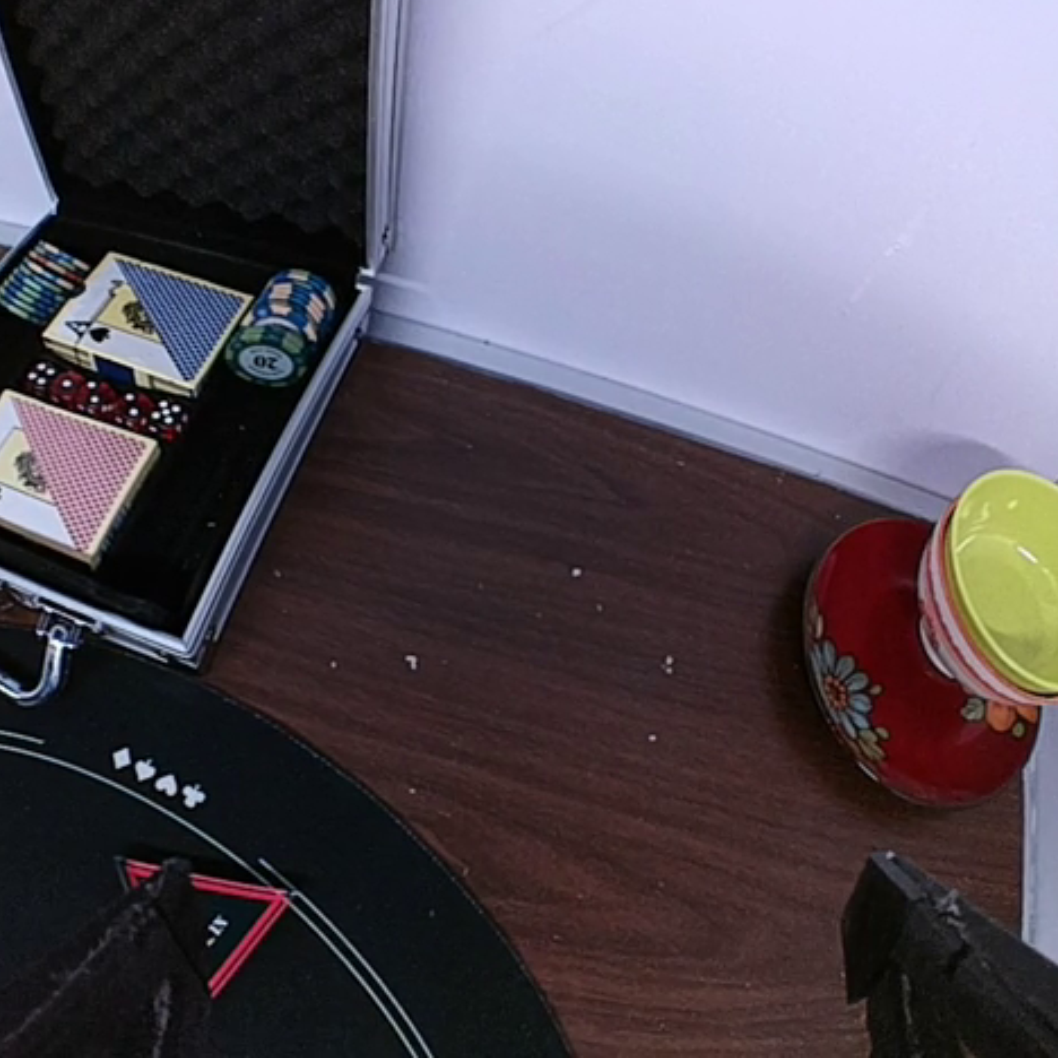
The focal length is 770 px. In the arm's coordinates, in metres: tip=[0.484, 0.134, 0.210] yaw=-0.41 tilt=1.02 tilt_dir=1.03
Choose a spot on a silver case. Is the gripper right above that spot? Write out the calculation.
Silver case: at (66, 618)
Going straight down, the gripper lands at: (428, 946)
Error right in the picture ≈ -0.149 m
Error up in the picture ≈ 0.104 m
Picture right, in the arm's axes = (cos(yaw), sin(yaw)) = (cos(-0.41), sin(-0.41)) = (0.917, -0.399)
Picture up, in the arm's axes = (-sin(yaw), cos(yaw)) = (0.399, 0.917)
Move = error right × picture right + error up × picture up = -0.149 × (0.917, -0.399) + 0.104 × (0.399, 0.917) = (-0.095, 0.155) m
New position = tip + move = (0.484, 0.134) + (-0.095, 0.155) = (0.389, 0.289) m
Distance to move = √((-0.095)² + 0.155²) = 0.182 m
Lined up (within 0.02 m)? 0.182 ≥ 0.02, so no
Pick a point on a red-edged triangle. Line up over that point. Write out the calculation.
Red-edged triangle: at (243, 909)
Going straight down, the gripper lands at: (428, 946)
Error right in the picture ≈ -0.069 m
Error up in the picture ≈ 0.008 m
Picture right, in the arm's axes = (cos(yaw), sin(yaw)) = (cos(-0.41), sin(-0.41)) = (0.917, -0.399)
Picture up, in the arm's axes = (-sin(yaw), cos(yaw)) = (0.399, 0.917)
Move = error right × picture right + error up × picture up = -0.069 × (0.917, -0.399) + 0.008 × (0.399, 0.917) = (-0.060, 0.035) m
New position = tip + move = (0.484, 0.134) + (-0.060, 0.035) = (0.424, 0.169) m
Distance to move = √((-0.060)² + 0.035²) = 0.069 m
Lined up before the move (within 0.02 m)? 0.069 ≥ 0.02, so no
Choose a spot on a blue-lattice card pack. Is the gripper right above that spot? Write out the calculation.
Blue-lattice card pack: at (145, 324)
Going straight down, the gripper lands at: (428, 946)
Error right in the picture ≈ -0.156 m
Error up in the picture ≈ 0.258 m
Picture right, in the arm's axes = (cos(yaw), sin(yaw)) = (cos(-0.41), sin(-0.41)) = (0.917, -0.399)
Picture up, in the arm's axes = (-sin(yaw), cos(yaw)) = (0.399, 0.917)
Move = error right × picture right + error up × picture up = -0.156 × (0.917, -0.399) + 0.258 × (0.399, 0.917) = (-0.040, 0.299) m
New position = tip + move = (0.484, 0.134) + (-0.040, 0.299) = (0.444, 0.433) m
Distance to move = √((-0.040)² + 0.299²) = 0.302 m
Lined up (within 0.02 m)? 0.302 ≥ 0.02, so no
